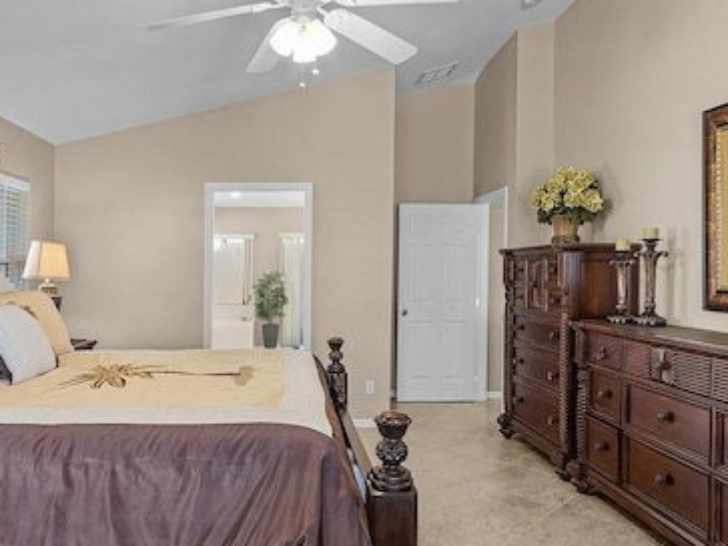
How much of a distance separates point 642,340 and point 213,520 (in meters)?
2.51

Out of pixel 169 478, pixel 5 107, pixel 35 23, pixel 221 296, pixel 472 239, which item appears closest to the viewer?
pixel 169 478

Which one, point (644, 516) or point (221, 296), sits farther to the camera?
point (221, 296)

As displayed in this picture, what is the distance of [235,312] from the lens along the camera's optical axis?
10.8 meters

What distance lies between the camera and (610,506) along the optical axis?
3728 millimetres

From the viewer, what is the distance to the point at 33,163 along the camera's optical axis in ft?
15.9

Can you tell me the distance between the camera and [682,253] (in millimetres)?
3960

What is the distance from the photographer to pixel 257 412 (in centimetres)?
199

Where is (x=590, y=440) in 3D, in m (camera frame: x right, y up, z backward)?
(1.34, -1.02, -3.90)

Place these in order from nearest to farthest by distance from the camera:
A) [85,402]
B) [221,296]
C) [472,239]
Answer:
[85,402] → [472,239] → [221,296]

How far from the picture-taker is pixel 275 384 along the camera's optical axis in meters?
2.53

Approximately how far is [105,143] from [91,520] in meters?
4.46

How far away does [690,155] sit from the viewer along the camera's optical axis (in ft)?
12.8

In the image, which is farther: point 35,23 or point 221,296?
point 221,296

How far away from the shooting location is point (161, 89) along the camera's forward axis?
4.68 meters

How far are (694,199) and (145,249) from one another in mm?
4181

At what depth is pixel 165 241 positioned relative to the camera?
546 cm

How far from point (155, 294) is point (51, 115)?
1.75m

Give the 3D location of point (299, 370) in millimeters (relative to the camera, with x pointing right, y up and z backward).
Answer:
(-315, -465, -2892)

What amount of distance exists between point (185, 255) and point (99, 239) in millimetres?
802

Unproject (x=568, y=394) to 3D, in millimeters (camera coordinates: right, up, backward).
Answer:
(1290, -793, -4164)

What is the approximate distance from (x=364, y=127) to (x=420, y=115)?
147cm

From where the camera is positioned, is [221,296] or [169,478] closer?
[169,478]
